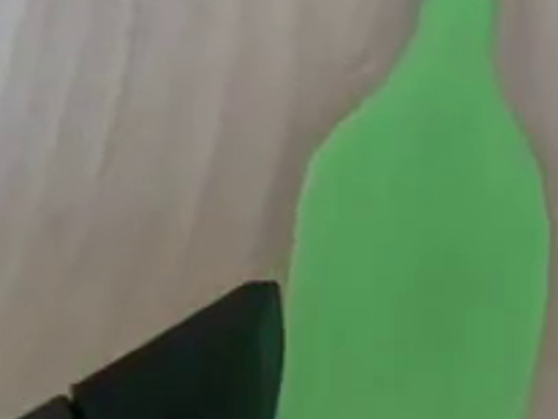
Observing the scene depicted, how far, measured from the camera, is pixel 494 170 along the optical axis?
0.382 ft

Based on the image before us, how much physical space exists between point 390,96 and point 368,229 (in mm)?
18

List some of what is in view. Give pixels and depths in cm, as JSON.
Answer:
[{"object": "green spatula", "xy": [423, 267], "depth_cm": 11.8}]

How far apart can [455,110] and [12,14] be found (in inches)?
2.30

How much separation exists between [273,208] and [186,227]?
12mm

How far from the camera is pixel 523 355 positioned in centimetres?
11.8

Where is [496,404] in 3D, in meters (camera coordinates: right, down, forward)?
(0.030, 0.027, 0.119)

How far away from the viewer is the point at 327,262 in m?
0.118

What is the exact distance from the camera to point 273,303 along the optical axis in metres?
0.103

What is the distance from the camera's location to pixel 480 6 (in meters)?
0.115

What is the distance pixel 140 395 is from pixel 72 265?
0.045m

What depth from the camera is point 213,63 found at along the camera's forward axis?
0.385 feet

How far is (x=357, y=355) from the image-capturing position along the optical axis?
4.68 inches

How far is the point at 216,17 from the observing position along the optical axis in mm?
117

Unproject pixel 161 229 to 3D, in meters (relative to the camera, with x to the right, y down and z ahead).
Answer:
(-0.015, 0.002, 0.119)
